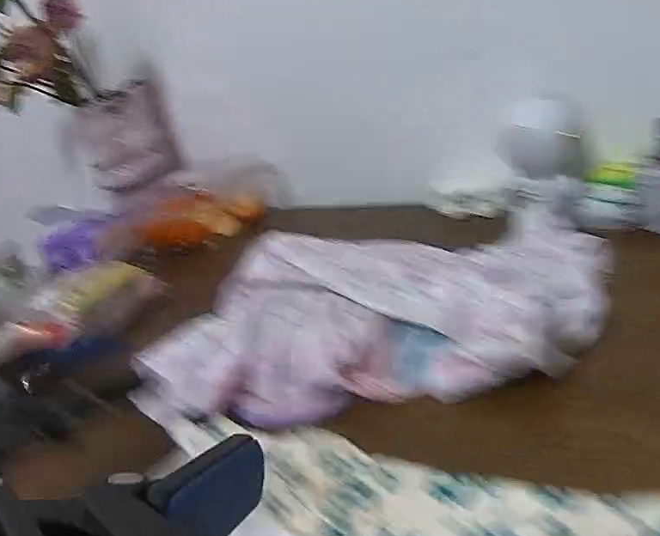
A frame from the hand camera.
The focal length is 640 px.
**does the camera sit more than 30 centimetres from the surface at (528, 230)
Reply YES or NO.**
YES

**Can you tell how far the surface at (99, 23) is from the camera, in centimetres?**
Approx. 105.3 centimetres

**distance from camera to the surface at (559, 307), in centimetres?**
Approx. 46.5 centimetres

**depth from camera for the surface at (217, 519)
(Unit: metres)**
Approx. 0.104 metres

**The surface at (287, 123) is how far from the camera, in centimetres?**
Approx. 90.0 centimetres

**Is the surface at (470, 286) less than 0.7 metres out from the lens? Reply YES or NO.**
YES

